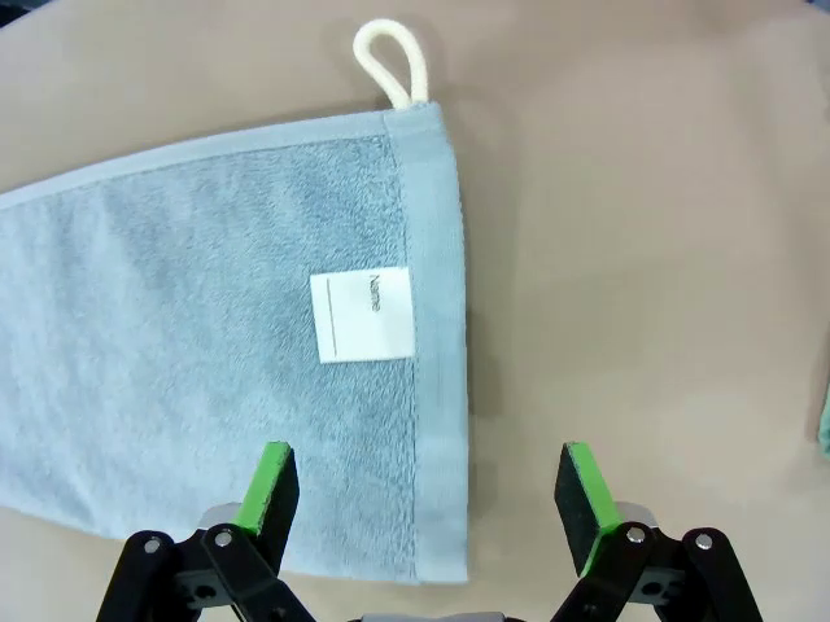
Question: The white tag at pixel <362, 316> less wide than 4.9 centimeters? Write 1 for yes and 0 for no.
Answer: 1

